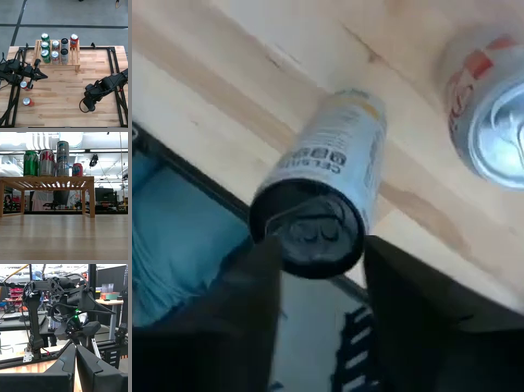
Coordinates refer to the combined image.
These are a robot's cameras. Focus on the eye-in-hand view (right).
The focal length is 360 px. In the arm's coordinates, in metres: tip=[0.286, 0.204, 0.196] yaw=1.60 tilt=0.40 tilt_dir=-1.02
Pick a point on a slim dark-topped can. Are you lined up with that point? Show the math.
Slim dark-topped can: pixel (325, 186)
Going straight down, the gripper lands at: (399, 89)
Error right in the image ≈ -0.014 m
Error up in the image ≈ -0.002 m
Image right, in the arm's axes = (cos(yaw), sin(yaw)) = (cos(1.60), sin(1.60)) = (-0.029, 1.000)
Image up, in the arm's axes = (-sin(yaw), cos(yaw)) = (-1.000, -0.029)
Move = error right * image right + error up * image up = -0.014 * (-0.029, 1.000) + (-0.002) * (-1.000, -0.029) = (0.002, -0.014) m
New position = tip + move = (0.286, 0.204) + (0.002, -0.014) = (0.288, 0.190) m
Distance to move = sqrt(0.002^2 + (-0.014)^2) = 0.014 m
Lined up (within 0.02 m)? 0.014 < 0.02, so yes
